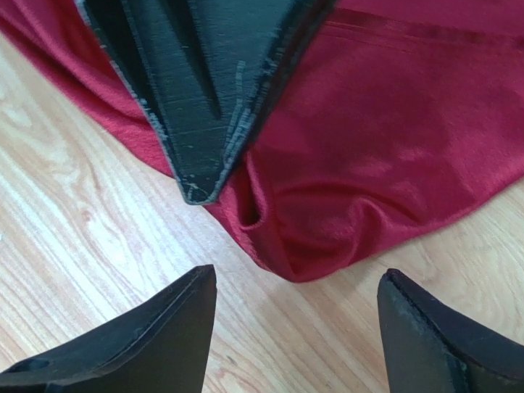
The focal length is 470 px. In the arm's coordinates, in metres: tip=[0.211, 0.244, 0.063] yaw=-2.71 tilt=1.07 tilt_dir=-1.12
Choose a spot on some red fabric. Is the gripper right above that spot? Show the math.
Red fabric: at (470, 60)
Spot straight below the gripper: (300, 288)
Gap right in the image ≈ 0.077 m
Gap up in the image ≈ 0.099 m
Image right, in the arm's axes = (cos(yaw), sin(yaw)) = (cos(-2.71), sin(-2.71)) = (-0.908, -0.418)
Image up, in the arm's axes = (-sin(yaw), cos(yaw)) = (0.418, -0.908)
Move = gap right · image right + gap up · image up = 0.077 · (-0.908, -0.418) + 0.099 · (0.418, -0.908) = (-0.029, -0.122) m
Target = tip + move = (0.211, 0.244) + (-0.029, -0.122) = (0.182, 0.122) m
Length of the move = √((-0.029)² + (-0.122)²) = 0.125 m
Lined up (within 0.02 m)? 0.125 ≥ 0.02, so no
